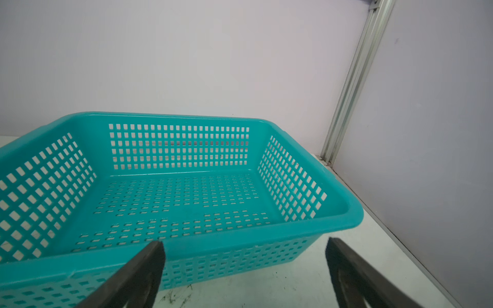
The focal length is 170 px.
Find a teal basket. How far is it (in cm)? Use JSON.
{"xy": [110, 182], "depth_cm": 30.0}
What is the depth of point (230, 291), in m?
0.189
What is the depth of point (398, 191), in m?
0.335
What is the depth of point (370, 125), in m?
0.408
